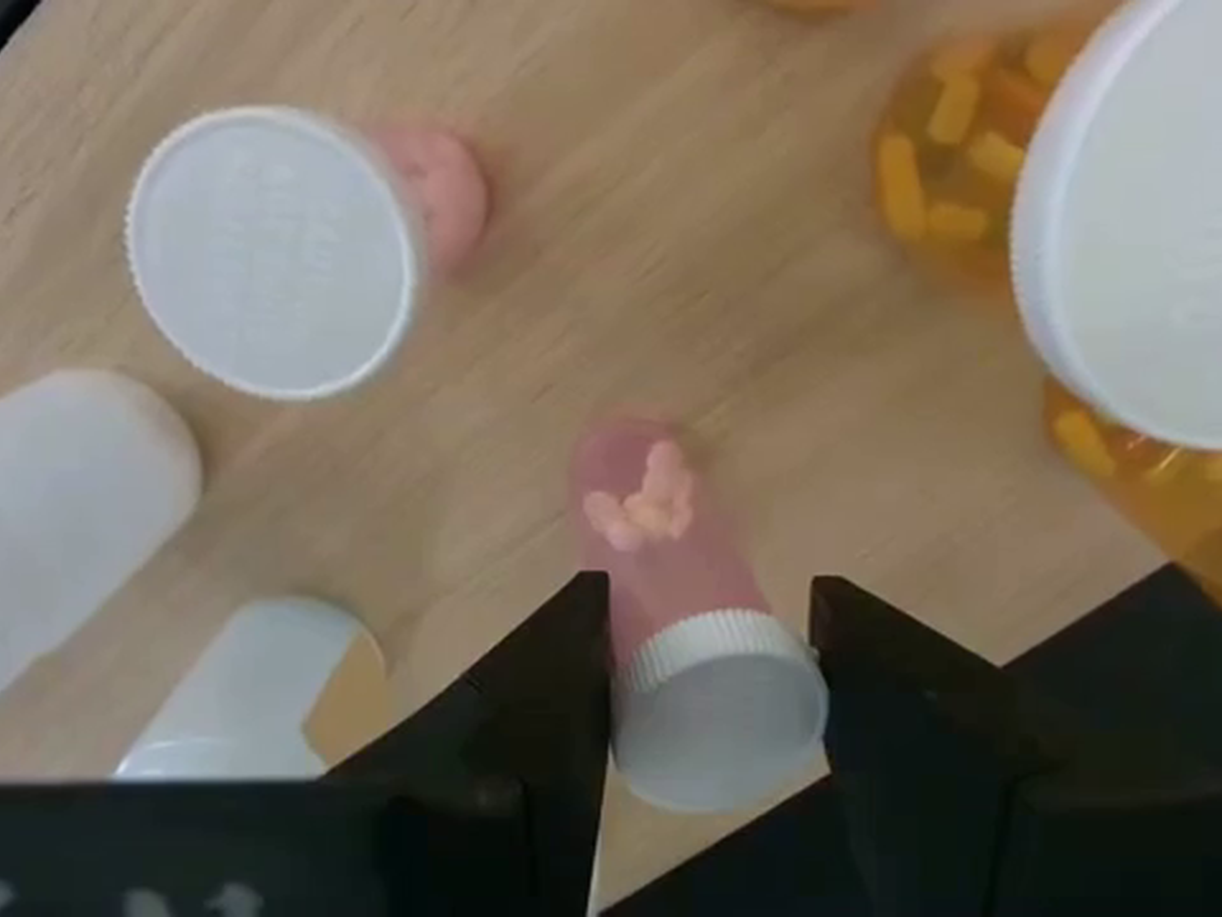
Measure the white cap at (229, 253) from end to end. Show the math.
True size ≈ 2.6 cm
Opposite edges: (128, 253), (418, 253)
Size in pixels = 418 − 128 = 290 px
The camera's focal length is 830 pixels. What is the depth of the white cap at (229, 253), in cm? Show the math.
Depth = focal length × true size ÷ size in pixels = 830 × 2.6 ÷ 290 = 7.4 cm
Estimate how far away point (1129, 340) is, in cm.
7.5
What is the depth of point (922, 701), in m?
0.07
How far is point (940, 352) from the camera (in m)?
0.15
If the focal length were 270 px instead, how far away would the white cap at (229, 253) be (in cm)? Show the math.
Depth = focal length × true size ÷ size in pixels = 270 × 2.6 ÷ 290 = 2.4 cm
